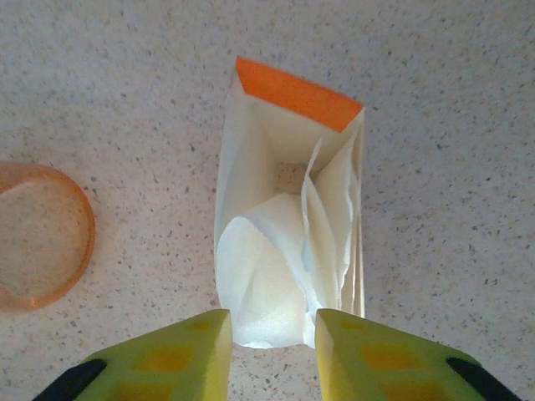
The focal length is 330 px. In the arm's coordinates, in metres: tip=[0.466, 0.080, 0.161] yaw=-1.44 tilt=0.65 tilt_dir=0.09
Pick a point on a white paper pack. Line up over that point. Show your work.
White paper pack: pixel (288, 252)
Going straight down, the gripper lands at: (267, 290)
Error right in the image ~ 0.008 m
Error up in the image ~ 0.022 m
Image right, in the arm's axes = (cos(yaw), sin(yaw)) = (cos(-1.44), sin(-1.44)) = (0.130, -0.991)
Image up, in the arm's axes = (-sin(yaw), cos(yaw)) = (0.991, 0.130)
Move = error right * image right + error up * image up = 0.008 * (0.130, -0.991) + 0.022 * (0.991, 0.130) = (0.023, -0.005) m
New position = tip + move = (0.466, 0.080) + (0.023, -0.005) = (0.489, 0.075) m
Length of the move = sqrt(0.023**2 + (-0.005)**2) = 0.024 m
Lined up already (within 0.02 m)? 0.024 >= 0.02, so no
